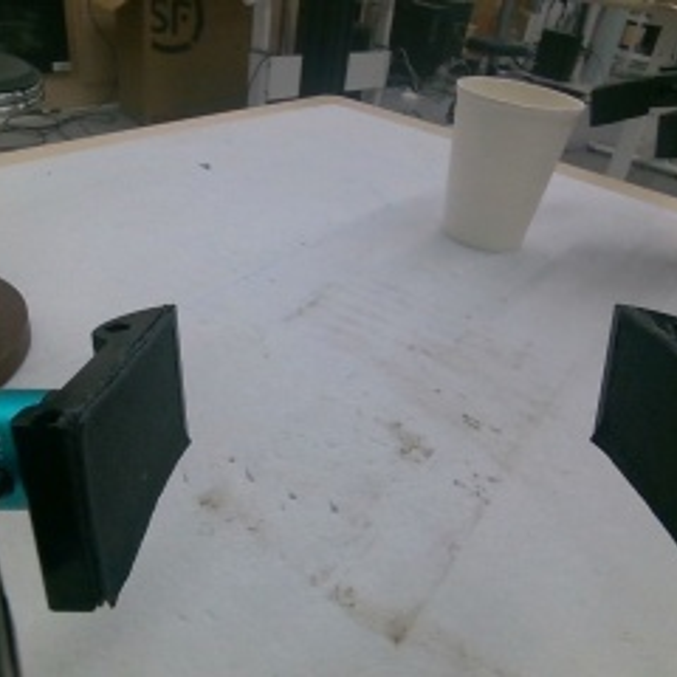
**narrower than 10 cm, the cup? Return a boolean.**
true

**What's your best estimate of how long the cup is?**
10.6 cm

